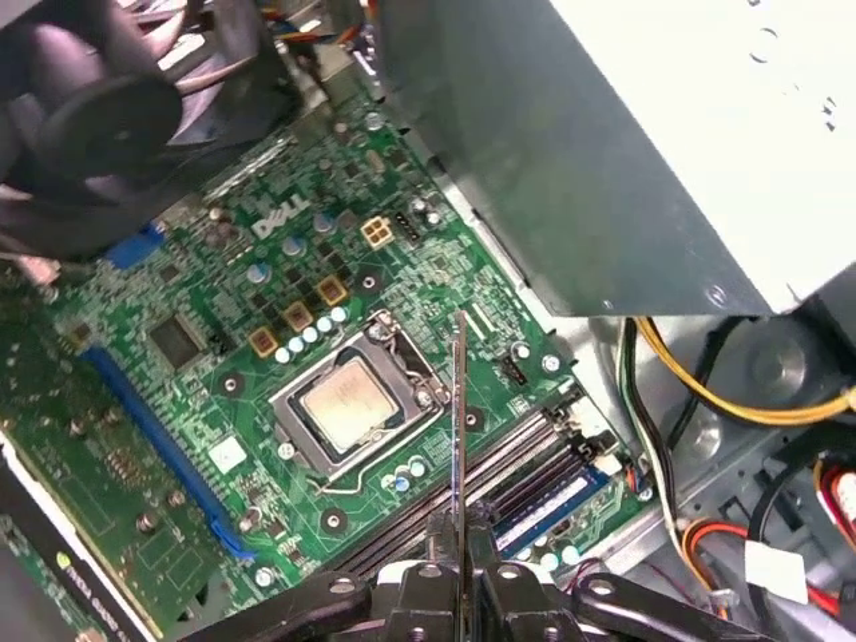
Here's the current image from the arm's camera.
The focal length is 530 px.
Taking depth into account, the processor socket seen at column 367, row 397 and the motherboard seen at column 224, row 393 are 6.3 centimetres apart.
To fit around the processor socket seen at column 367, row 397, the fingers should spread 4.7 centimetres.
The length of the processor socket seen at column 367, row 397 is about 6.7 centimetres.
